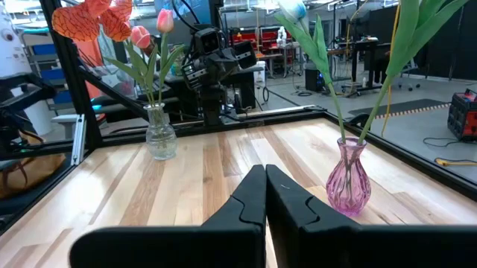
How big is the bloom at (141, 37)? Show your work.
Actual span: about 3.5 cm
Endpoints: (130, 37), (150, 37)
Apparent span = 150 - 130 = 20 px
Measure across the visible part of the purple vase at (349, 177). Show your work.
Actual span: about 5.2 cm
Endpoints: (329, 177), (367, 177)
Apparent span = 367 - 329 = 38 px
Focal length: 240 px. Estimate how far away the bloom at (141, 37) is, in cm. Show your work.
Distance = focal length * actual span / apparent span = 240 * 3.5 / 20 = 42.0 cm
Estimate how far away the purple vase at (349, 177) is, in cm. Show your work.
Distance = focal length * actual span / apparent span = 240 * 5.2 / 38 = 32.8 cm
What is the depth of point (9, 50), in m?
3.50
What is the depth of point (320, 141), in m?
0.62
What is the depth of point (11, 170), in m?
1.05
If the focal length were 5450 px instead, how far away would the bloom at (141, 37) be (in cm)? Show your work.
Distance = focal length * actual span / apparent span = 5450 * 3.5 / 20 = 953.8 cm
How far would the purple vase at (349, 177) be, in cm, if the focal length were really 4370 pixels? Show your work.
Distance = focal length * actual span / apparent span = 4370 * 5.2 / 38 = 598.0 cm
